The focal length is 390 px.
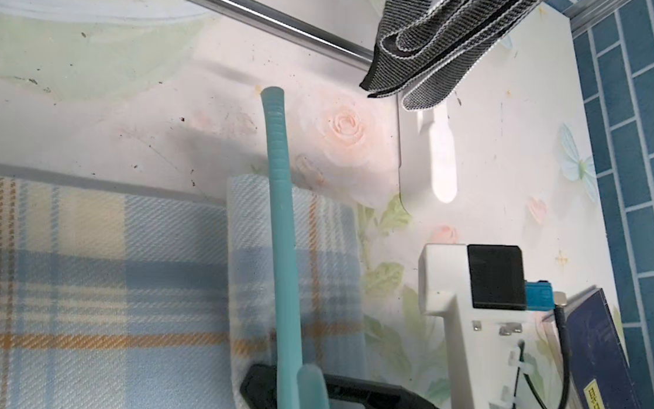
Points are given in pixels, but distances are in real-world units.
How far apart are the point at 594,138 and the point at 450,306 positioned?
61.5cm

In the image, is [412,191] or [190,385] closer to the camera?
[190,385]

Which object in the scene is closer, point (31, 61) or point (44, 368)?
point (44, 368)

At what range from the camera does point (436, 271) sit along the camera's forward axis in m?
0.186

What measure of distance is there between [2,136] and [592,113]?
76.8cm

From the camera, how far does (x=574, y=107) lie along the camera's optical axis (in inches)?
24.36

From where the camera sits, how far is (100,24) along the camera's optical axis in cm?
28.5

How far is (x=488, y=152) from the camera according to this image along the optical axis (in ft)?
1.570

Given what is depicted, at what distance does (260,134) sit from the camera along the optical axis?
0.326 m

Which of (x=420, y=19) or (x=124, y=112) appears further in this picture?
(x=124, y=112)

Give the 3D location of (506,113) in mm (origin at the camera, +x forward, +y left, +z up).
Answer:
(519, -231, 107)

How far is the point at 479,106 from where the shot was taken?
0.491m

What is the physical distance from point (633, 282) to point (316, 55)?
0.547 m

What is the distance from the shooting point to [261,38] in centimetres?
35.2

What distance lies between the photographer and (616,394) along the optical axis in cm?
47.3

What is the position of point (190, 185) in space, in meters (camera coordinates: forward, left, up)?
(0.283, 0.099, 0.012)

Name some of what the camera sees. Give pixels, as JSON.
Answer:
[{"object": "teal hanger", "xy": [282, 233]}]
